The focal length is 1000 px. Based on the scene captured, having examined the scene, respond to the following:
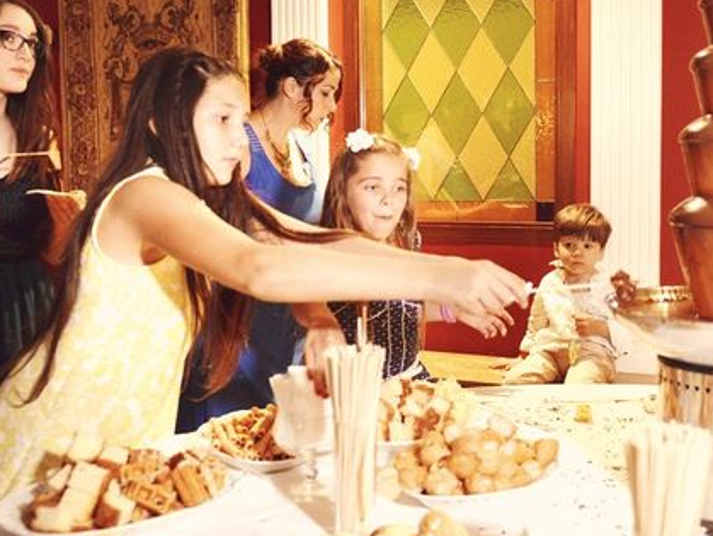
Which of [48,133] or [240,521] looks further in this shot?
[48,133]

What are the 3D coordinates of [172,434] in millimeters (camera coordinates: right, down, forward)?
(-376, 341, 2072)

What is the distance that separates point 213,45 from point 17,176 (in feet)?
10.9

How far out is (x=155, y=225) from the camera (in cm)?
185

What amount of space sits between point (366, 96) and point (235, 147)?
130 inches

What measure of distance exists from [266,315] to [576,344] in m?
1.66

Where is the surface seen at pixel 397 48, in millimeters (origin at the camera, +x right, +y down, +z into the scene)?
(212, -1138, 5180)

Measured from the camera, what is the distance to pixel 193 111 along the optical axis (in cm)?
199

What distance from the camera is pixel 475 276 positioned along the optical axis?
64.3 inches

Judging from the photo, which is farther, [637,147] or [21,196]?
[637,147]

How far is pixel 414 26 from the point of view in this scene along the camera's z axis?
512 cm

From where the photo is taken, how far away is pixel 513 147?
16.1 feet

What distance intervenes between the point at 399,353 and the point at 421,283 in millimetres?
1302

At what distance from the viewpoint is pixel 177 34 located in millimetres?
5983

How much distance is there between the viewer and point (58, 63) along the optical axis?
21.5 feet

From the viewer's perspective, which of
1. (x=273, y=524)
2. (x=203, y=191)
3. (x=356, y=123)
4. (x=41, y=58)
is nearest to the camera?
(x=273, y=524)

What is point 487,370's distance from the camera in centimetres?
468

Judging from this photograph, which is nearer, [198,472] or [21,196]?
[198,472]

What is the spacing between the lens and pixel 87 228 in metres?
1.96

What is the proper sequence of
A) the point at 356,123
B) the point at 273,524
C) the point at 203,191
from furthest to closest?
the point at 356,123 > the point at 203,191 > the point at 273,524

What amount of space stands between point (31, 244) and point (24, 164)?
0.77ft

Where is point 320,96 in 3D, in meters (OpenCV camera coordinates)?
(-0.13, -0.61, 3.58)

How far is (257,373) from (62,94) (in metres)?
4.01
